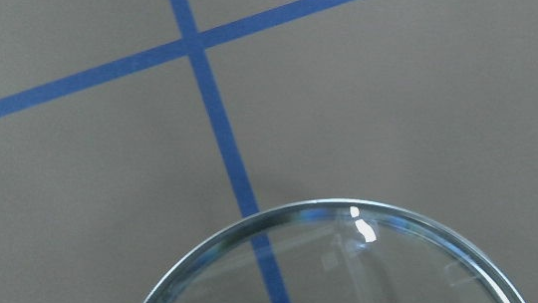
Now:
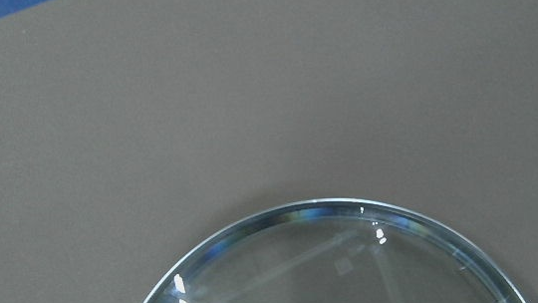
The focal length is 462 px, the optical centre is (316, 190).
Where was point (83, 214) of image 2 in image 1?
out of view
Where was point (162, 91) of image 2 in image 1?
out of view
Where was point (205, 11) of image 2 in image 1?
out of view
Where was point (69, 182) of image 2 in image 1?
out of view
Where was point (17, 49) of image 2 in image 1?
out of view
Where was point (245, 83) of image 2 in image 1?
out of view
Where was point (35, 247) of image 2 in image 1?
out of view
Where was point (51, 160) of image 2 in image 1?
out of view
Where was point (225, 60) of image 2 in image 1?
out of view
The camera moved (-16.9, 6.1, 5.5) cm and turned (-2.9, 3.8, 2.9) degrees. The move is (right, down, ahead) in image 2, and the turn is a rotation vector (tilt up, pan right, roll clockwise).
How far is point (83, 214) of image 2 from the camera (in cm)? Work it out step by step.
Match in image 1: out of view, so can't triangulate
Depth ≈ 18.5 cm
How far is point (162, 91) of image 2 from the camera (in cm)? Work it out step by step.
Match in image 1: out of view, so can't triangulate
Depth ≈ 18.8 cm
